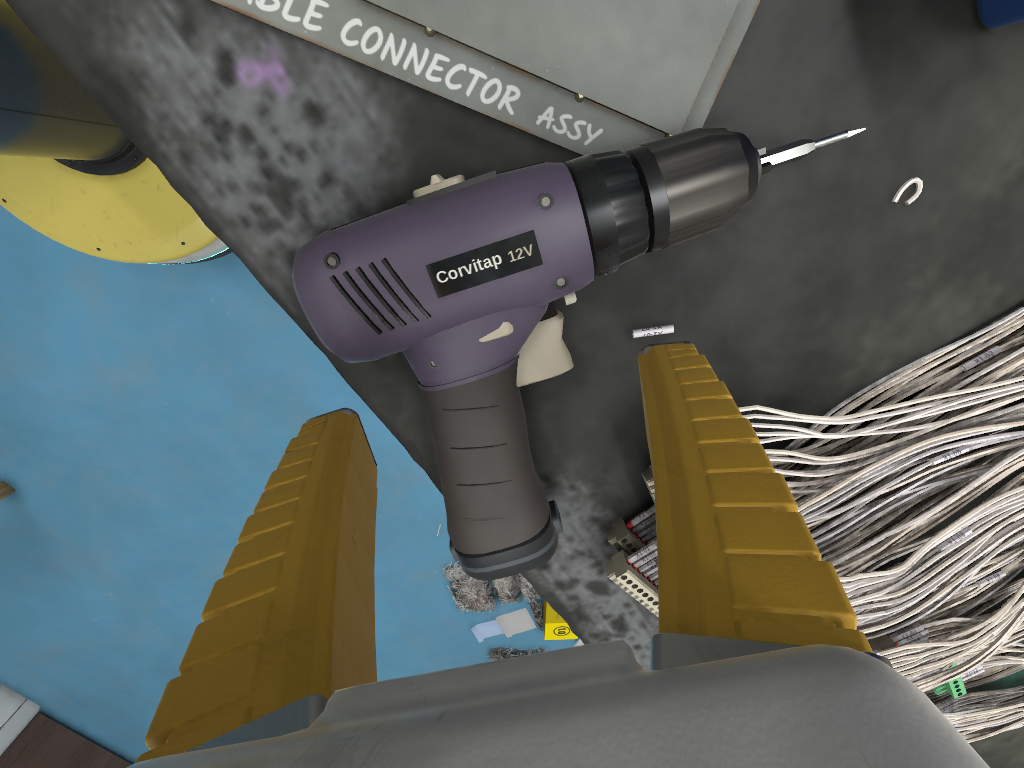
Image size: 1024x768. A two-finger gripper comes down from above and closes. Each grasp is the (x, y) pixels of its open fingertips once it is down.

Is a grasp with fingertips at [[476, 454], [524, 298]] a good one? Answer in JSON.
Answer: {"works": false, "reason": "too_narrow"}

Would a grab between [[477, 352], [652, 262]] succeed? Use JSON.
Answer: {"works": false, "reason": "too_narrow"}

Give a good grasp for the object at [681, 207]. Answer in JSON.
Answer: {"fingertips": [[421, 415], [581, 346]]}

